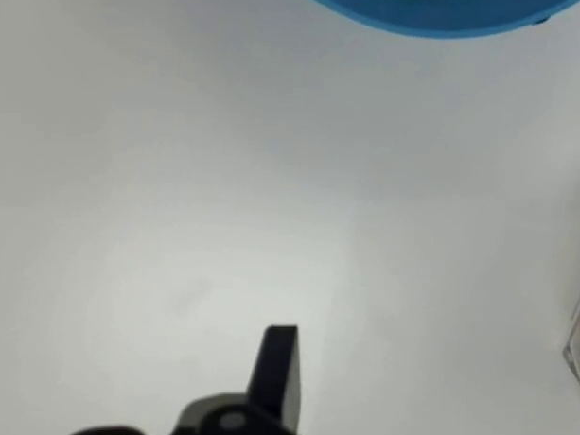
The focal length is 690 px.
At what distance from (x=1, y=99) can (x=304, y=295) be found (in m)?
0.16

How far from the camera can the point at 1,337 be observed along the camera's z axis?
0.37 m

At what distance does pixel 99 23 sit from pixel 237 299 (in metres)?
0.14

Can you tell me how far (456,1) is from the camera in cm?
24.8

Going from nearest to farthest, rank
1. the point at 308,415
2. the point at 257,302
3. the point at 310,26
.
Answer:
the point at 310,26, the point at 257,302, the point at 308,415

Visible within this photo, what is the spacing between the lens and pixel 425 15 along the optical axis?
24.0 centimetres

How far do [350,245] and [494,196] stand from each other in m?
0.07

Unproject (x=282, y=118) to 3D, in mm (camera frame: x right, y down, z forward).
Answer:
(-3, -44, 318)

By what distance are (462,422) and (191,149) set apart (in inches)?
8.44

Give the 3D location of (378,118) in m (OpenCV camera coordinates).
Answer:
(0.041, -0.045, 0.316)

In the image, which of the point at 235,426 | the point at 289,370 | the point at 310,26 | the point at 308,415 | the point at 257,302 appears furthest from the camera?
the point at 308,415

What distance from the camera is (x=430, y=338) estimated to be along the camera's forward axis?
0.36 m

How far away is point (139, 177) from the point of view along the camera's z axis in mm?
331

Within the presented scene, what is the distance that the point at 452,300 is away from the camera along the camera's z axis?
35.3 cm

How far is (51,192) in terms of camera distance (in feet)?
1.10

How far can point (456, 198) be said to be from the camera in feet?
1.08

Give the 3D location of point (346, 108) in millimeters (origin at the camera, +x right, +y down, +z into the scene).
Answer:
(26, -49, 315)

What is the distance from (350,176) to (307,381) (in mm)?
121

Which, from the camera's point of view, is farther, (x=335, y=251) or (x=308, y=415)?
(x=308, y=415)

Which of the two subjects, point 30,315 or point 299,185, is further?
point 30,315

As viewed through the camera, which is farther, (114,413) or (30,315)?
(114,413)

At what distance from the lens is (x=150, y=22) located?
303 mm
